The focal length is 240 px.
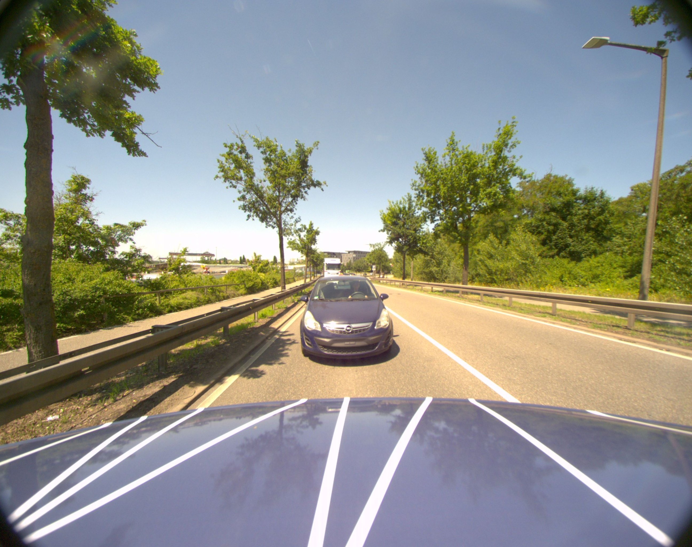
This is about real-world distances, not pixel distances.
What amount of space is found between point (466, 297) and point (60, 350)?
51.5ft

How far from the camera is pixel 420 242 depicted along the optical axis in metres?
25.0

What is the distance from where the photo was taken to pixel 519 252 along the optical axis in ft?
62.9

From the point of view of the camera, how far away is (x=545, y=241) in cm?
2595

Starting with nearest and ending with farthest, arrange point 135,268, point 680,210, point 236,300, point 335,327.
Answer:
point 335,327, point 135,268, point 236,300, point 680,210

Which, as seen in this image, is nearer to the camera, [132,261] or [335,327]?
[335,327]

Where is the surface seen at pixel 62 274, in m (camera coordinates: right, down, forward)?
(-7.35, -0.03, 6.28)

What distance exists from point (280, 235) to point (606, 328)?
13.6 metres

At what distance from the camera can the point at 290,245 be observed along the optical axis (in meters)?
25.7

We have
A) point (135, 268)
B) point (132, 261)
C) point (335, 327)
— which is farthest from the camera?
point (132, 261)

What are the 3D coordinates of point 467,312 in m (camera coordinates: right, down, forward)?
(4.68, 1.41, 9.42)

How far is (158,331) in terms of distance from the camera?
6.70 metres

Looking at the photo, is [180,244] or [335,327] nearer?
[335,327]

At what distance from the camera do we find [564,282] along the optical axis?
18.9 meters

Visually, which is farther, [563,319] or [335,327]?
[563,319]

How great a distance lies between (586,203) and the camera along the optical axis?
79.0 ft

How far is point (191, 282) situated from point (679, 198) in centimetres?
2907

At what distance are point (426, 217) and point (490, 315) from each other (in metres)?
9.16

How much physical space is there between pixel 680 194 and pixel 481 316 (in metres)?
17.9

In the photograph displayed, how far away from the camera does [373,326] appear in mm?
4174

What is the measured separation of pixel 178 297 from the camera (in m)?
11.0

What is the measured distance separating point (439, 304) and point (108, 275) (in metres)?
12.7

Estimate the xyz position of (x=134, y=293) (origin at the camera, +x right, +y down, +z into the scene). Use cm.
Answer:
(-701, 56, 799)
